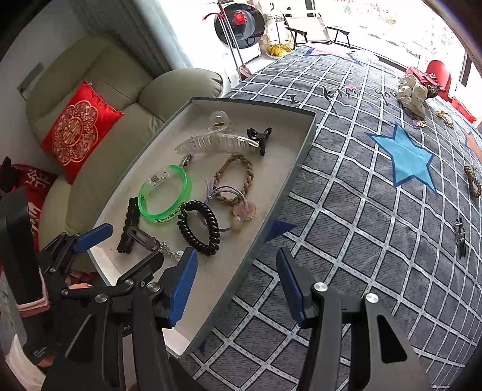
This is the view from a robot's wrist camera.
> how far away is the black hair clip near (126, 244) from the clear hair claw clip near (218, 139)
Straight line: 17.3 centimetres.
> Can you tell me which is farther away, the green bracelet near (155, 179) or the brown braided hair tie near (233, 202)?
The green bracelet is further away.
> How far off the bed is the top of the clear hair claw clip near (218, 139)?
Its top is 3.0 centimetres up.
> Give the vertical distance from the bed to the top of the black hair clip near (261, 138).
It reaches 2.5 centimetres.
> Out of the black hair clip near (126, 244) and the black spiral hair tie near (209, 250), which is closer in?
The black spiral hair tie is nearer the lens.
